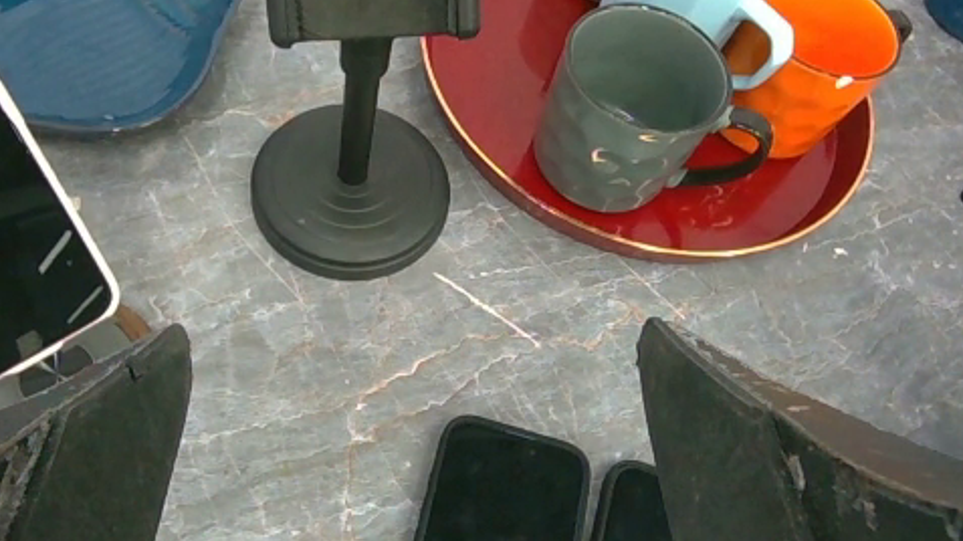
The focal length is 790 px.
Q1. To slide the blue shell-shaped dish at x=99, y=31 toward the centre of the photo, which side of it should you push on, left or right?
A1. left

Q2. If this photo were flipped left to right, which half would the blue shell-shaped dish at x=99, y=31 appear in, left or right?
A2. right

